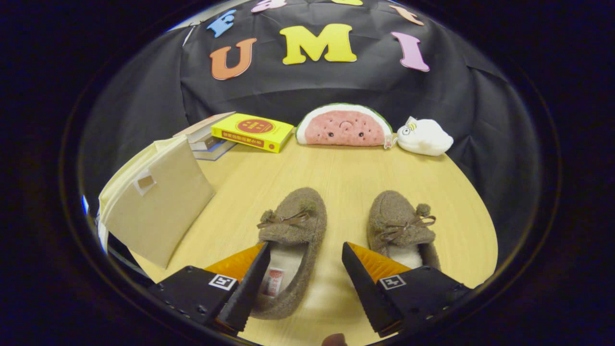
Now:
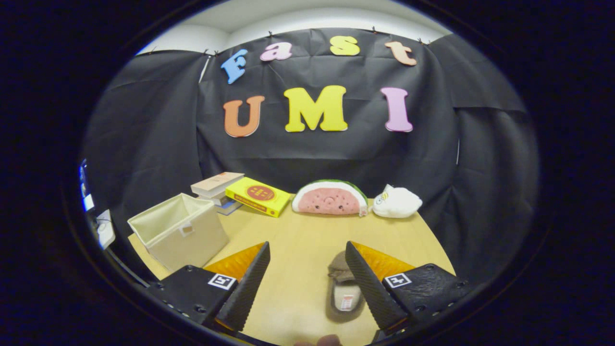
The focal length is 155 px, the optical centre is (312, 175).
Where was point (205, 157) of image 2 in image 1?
[192, 109]
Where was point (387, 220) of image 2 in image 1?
[417, 156]
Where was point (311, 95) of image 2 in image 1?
[312, 31]
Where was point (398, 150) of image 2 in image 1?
[414, 88]
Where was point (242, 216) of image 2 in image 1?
[233, 157]
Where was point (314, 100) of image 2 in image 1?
[316, 35]
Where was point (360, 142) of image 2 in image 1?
[372, 73]
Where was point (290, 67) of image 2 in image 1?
[286, 12]
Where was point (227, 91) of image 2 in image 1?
[214, 43]
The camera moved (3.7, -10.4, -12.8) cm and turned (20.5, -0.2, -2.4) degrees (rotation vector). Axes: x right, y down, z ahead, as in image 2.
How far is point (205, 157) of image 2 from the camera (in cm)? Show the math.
In image 1: (192, 109)
Lens distortion: too large to triangulate
Depth ≈ 100.0 cm
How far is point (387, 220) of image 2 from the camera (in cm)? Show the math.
In image 1: (417, 156)
Lens distortion: too large to triangulate
Depth ≈ 51.6 cm
